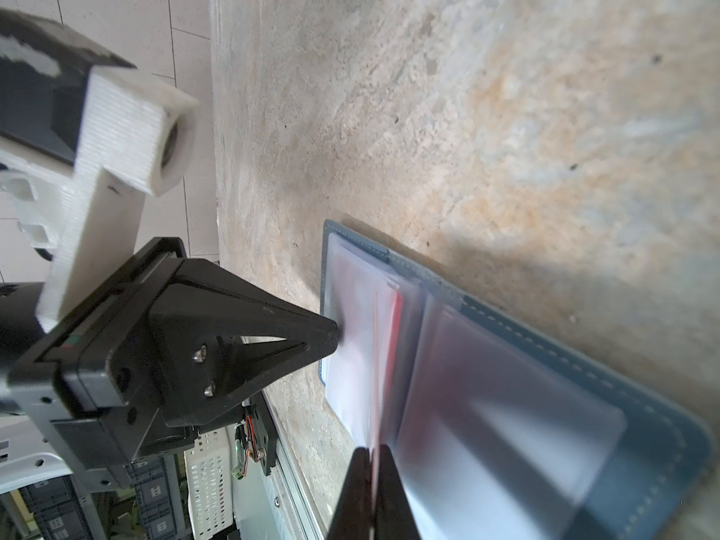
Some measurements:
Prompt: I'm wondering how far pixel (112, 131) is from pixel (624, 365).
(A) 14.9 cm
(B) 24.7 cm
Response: (A) 14.9 cm

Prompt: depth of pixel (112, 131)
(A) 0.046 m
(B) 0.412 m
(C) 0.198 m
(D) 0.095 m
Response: (D) 0.095 m

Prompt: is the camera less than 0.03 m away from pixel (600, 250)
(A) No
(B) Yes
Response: (A) No

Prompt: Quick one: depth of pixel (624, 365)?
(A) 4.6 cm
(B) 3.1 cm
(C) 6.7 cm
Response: (C) 6.7 cm

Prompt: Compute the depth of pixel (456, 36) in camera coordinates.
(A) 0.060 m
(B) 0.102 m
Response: (B) 0.102 m

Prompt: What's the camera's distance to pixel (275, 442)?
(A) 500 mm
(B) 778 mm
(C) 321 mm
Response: (C) 321 mm

